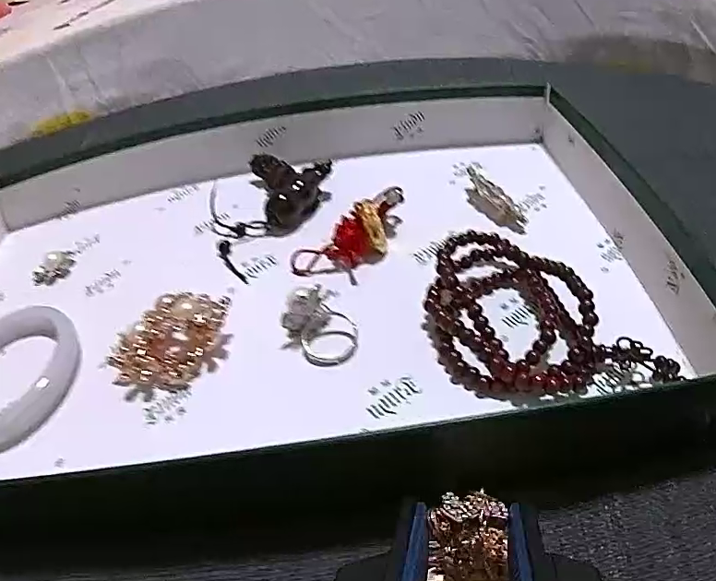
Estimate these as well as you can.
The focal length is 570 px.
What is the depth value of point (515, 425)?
~12.5 centimeters
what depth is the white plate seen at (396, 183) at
No white plate in view
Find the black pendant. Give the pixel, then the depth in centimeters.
(285, 188), 25.4 centimeters
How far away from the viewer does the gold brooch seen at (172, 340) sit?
~19.6 centimeters
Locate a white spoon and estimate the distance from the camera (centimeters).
Not in view
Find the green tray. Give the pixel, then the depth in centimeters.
(304, 474), 13.0 centimeters
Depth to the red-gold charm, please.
~22.6 centimeters
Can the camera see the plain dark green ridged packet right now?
Nope
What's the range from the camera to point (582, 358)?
~17.1 centimeters
